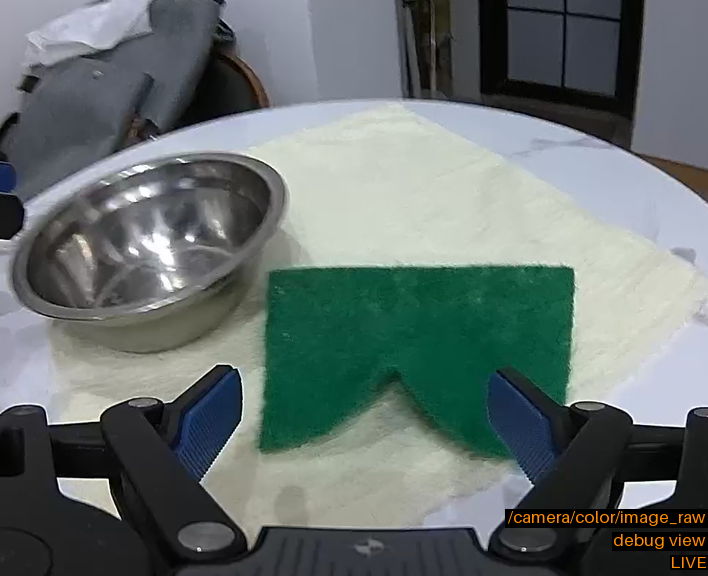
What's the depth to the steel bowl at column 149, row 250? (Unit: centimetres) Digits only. 31
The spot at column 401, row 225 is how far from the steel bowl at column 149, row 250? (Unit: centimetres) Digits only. 15
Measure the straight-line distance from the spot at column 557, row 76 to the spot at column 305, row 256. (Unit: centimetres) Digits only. 230
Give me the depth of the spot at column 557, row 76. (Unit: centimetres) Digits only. 220
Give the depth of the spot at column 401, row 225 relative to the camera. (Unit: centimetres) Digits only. 33
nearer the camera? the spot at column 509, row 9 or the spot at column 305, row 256 spot at column 305, row 256
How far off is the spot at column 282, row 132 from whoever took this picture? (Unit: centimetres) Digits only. 47
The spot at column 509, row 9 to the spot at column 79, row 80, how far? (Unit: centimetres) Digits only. 206
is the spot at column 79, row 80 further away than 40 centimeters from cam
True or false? True.
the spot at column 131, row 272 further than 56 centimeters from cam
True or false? False.
